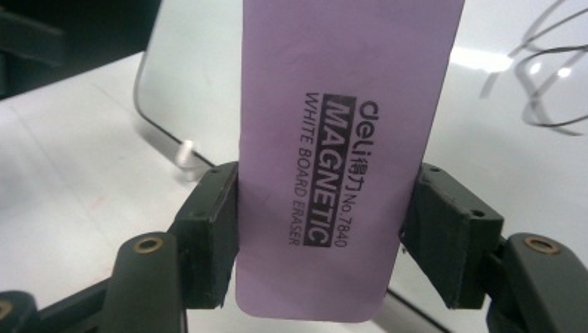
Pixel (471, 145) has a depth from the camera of 14.7 cm.
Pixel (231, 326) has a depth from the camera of 18.4 cm.
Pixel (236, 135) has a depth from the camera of 23.6 cm.
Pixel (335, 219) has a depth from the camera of 9.1 cm.
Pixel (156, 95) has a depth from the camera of 30.5 cm.
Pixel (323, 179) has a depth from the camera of 8.7 cm.
